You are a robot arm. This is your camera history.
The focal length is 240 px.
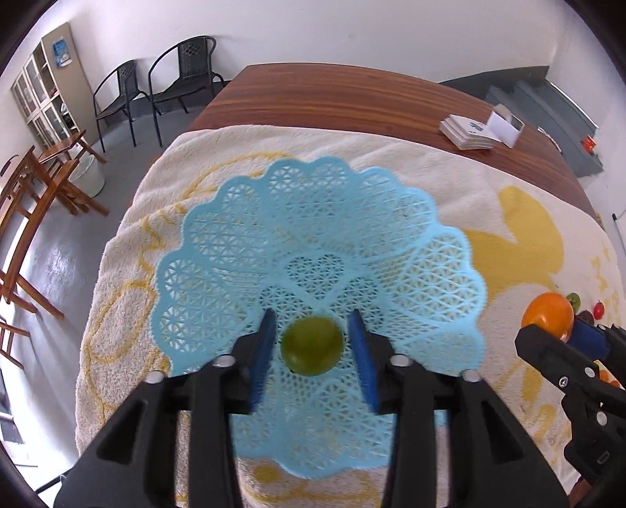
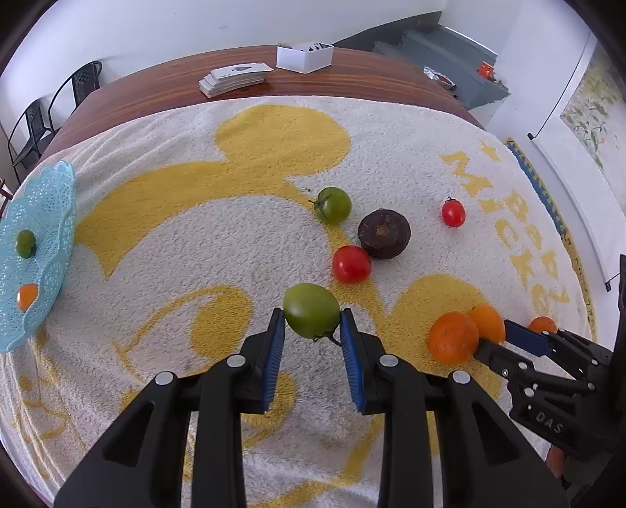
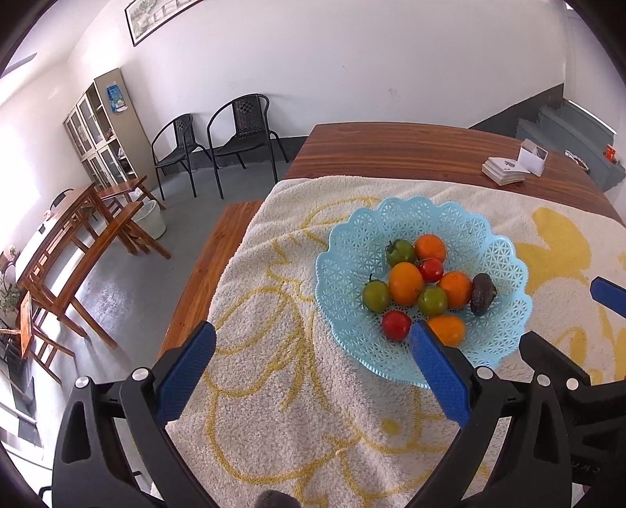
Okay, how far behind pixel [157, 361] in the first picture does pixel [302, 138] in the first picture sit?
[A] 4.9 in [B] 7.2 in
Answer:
A
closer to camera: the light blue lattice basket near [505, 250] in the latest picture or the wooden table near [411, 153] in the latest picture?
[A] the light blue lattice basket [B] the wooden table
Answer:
A
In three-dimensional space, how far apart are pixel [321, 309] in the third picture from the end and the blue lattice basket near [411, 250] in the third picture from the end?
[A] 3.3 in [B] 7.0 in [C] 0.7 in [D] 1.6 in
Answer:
A
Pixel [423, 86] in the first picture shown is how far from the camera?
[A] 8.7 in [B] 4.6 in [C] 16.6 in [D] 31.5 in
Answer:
C
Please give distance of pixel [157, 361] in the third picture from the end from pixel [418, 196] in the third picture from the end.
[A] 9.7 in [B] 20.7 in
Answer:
A
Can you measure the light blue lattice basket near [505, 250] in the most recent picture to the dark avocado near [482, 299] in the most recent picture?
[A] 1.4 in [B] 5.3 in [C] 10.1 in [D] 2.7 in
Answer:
D
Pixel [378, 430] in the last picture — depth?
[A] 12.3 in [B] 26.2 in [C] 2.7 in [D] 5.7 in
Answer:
D
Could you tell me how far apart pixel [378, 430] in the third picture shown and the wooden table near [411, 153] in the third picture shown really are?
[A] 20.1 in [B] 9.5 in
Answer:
A
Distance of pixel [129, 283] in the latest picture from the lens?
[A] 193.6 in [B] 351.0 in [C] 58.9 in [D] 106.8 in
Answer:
C
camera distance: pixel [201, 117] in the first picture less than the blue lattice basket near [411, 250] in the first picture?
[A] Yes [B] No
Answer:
B
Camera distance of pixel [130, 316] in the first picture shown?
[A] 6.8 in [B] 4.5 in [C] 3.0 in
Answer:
A
